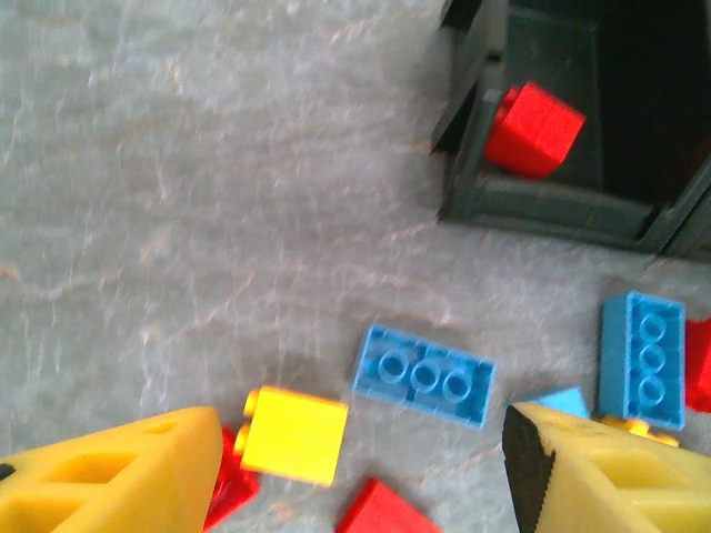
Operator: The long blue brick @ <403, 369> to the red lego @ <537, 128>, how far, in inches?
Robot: The long blue brick @ <403, 369> and the red lego @ <537, 128> sit about 6 inches from each other.
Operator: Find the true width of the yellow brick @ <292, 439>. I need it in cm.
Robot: The width of the yellow brick @ <292, 439> is 4 centimeters.
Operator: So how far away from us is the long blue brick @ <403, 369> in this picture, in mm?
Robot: The long blue brick @ <403, 369> lies at roughly 204 millimeters from the camera.
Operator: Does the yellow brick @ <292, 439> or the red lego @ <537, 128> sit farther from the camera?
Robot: Of the yellow brick @ <292, 439> and the red lego @ <537, 128>, the one farther from the camera is the red lego.
